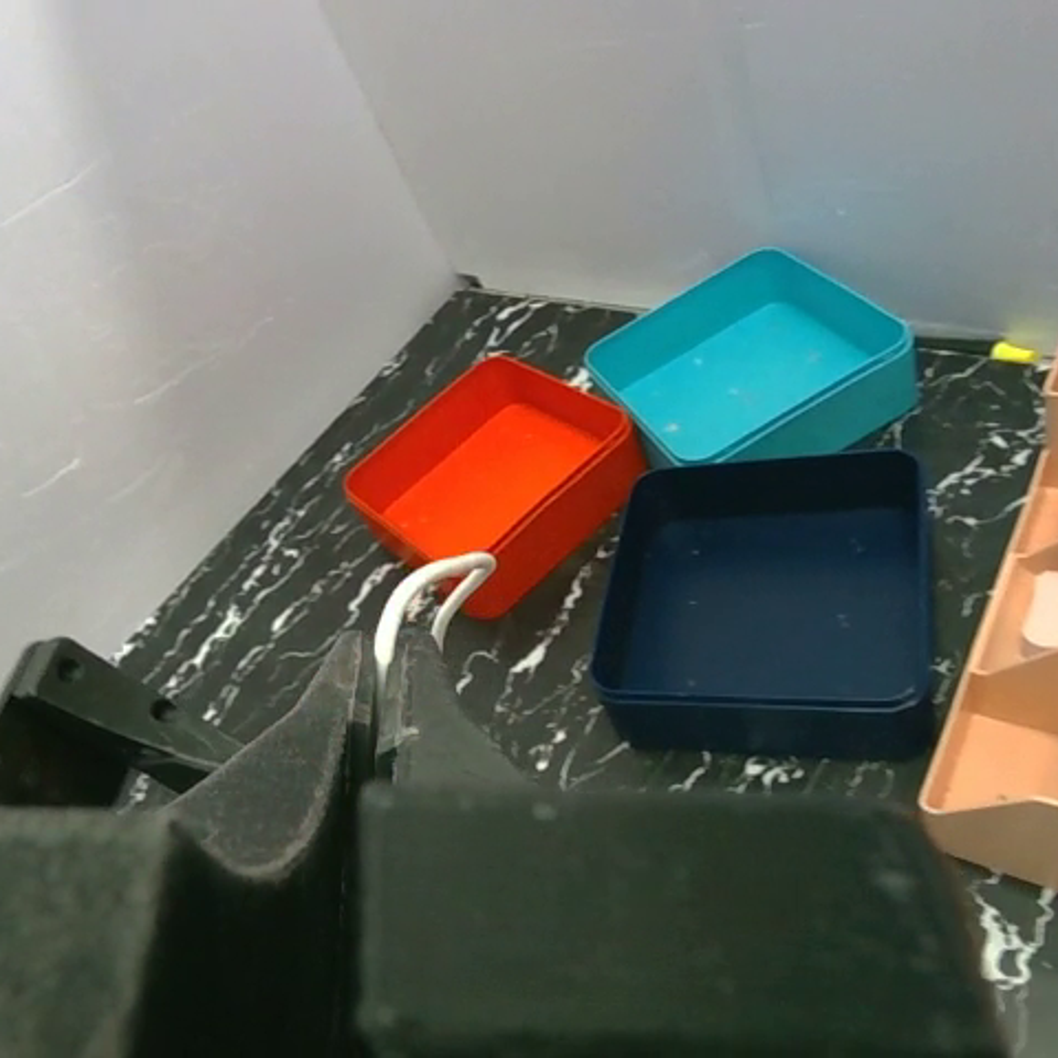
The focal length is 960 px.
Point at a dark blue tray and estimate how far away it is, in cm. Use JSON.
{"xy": [761, 655], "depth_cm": 59.3}
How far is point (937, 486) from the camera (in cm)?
62.4
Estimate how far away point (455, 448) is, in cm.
85.5
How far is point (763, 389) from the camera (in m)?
0.75
